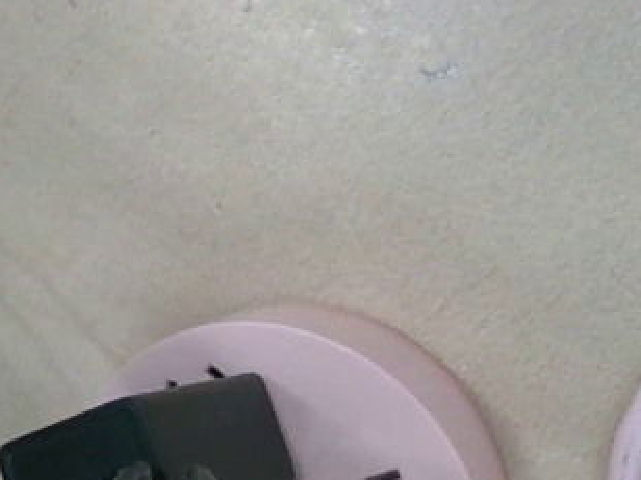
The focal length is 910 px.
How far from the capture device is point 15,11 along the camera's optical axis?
241 millimetres

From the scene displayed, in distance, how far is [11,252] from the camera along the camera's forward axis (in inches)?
9.65

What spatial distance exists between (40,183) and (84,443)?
0.361 ft

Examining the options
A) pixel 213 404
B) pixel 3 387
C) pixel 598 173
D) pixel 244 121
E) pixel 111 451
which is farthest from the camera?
pixel 3 387

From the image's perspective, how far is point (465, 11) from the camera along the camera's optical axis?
0.20m

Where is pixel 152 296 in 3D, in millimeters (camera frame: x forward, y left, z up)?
(232, 44, -15)

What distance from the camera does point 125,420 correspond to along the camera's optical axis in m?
0.15

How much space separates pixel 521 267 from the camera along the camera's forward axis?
20.4 cm

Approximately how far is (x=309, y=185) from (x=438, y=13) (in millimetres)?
46

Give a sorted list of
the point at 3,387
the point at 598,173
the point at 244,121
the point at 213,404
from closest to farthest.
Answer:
1. the point at 213,404
2. the point at 598,173
3. the point at 244,121
4. the point at 3,387

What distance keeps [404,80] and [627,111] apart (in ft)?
0.15

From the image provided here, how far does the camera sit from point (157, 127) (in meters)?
0.23

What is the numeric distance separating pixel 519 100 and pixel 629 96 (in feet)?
0.07

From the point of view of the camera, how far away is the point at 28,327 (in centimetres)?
24.5

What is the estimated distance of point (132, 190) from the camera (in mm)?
232

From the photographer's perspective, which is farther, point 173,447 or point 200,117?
point 200,117

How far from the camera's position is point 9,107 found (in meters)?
0.24

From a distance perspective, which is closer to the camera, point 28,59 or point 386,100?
point 386,100

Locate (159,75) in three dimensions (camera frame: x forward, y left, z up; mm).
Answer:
(228, 41, 41)

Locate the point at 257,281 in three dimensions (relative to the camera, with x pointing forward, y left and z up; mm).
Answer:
(223, 16, -10)

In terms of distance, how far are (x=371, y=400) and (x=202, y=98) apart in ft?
0.28

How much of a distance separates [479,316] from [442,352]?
0.01m

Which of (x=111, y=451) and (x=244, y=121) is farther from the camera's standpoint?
(x=244, y=121)
